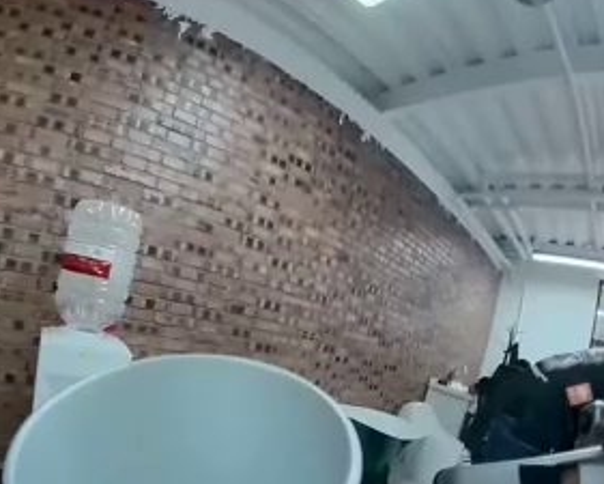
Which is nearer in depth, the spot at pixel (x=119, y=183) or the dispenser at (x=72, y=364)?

The dispenser at (x=72, y=364).

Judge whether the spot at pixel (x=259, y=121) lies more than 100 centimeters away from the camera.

Yes.

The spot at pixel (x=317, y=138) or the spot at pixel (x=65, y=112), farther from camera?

The spot at pixel (x=317, y=138).

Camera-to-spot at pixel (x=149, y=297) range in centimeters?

Around 134 centimeters.

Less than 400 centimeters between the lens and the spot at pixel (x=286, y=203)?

Yes.

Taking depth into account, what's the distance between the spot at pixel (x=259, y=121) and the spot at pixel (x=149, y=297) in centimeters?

Around 111 centimeters.

